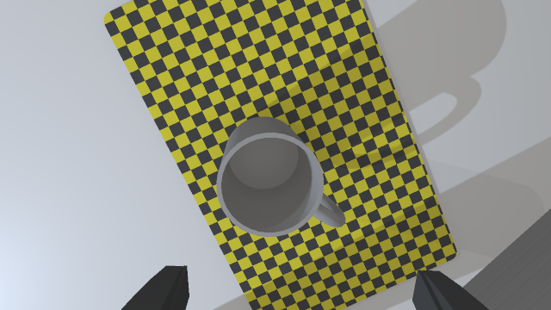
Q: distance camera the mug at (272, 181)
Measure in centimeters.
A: 35.7
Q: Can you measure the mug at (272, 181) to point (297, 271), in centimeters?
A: 9.2
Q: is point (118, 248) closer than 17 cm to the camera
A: no
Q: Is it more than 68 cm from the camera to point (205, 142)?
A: no
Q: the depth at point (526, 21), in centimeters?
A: 35.4
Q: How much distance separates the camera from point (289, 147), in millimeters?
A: 353
